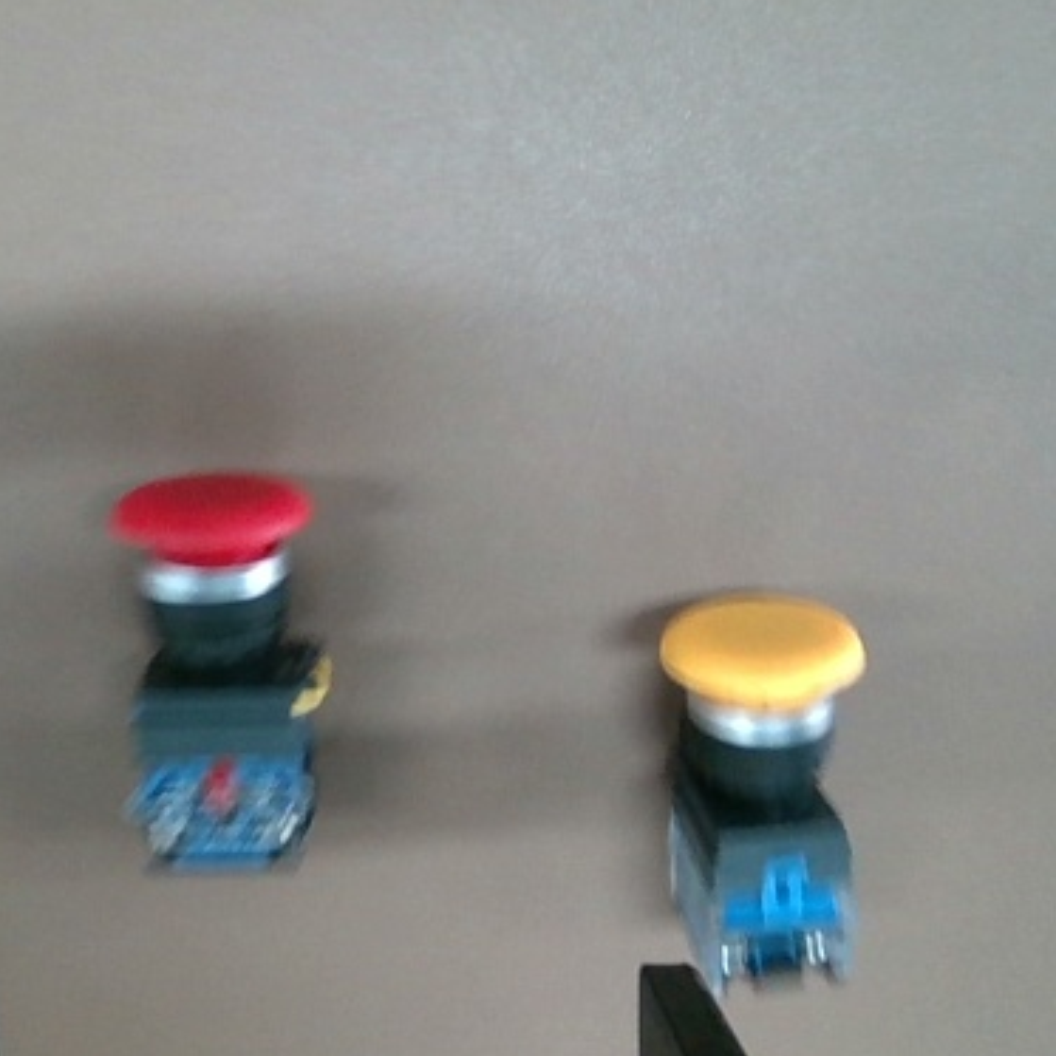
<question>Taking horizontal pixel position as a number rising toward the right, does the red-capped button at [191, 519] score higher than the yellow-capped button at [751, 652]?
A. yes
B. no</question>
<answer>B.</answer>
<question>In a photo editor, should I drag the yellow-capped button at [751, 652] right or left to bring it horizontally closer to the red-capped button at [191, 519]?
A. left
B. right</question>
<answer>A.</answer>
